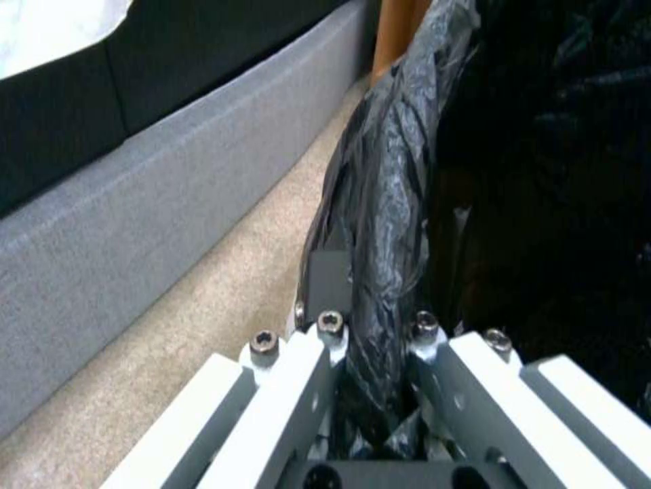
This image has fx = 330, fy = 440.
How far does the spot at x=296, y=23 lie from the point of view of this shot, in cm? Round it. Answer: 68 cm.
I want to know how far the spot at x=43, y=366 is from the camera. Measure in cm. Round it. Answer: 37 cm.
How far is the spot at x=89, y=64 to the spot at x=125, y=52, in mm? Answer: 43 mm.
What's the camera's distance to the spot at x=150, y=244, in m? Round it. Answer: 0.45 m.
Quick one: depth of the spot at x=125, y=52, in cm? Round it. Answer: 37 cm.
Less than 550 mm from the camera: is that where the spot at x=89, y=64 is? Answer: Yes.
